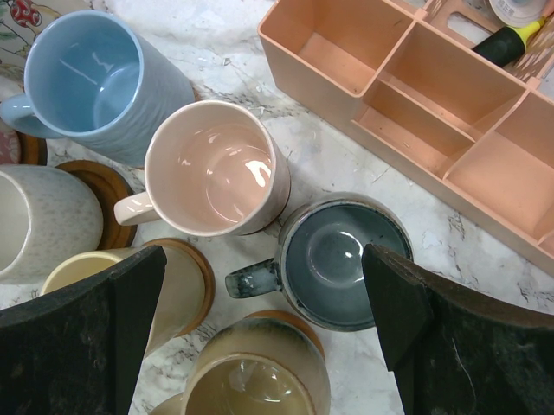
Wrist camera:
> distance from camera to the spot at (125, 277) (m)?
0.110 metres
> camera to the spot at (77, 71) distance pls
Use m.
0.272 metres
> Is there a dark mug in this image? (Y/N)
Y
